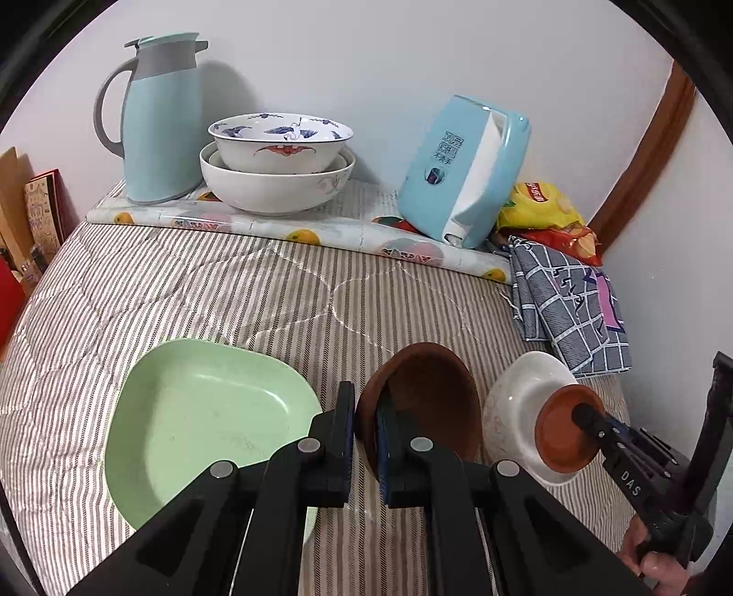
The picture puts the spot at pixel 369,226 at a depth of 319 millimeters.
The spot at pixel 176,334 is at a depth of 208 millimeters.
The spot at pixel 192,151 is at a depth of 282 millimeters.
